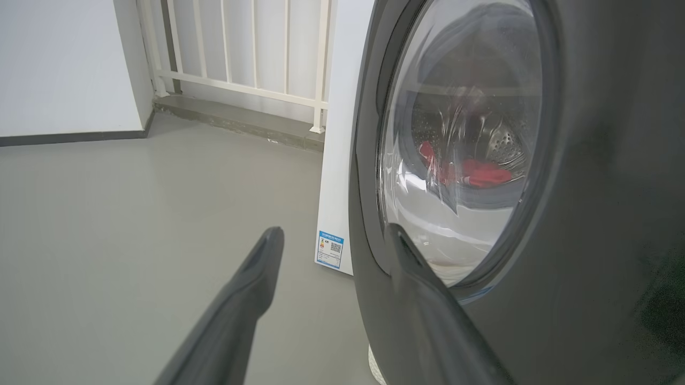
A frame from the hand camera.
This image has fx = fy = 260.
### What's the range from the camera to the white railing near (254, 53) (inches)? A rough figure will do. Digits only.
47

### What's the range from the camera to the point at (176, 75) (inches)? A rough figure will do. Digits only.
53

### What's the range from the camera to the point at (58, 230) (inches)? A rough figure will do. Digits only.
25

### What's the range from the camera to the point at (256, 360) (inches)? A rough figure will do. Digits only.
18

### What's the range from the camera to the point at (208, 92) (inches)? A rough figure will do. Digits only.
56

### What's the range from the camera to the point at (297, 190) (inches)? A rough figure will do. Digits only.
37

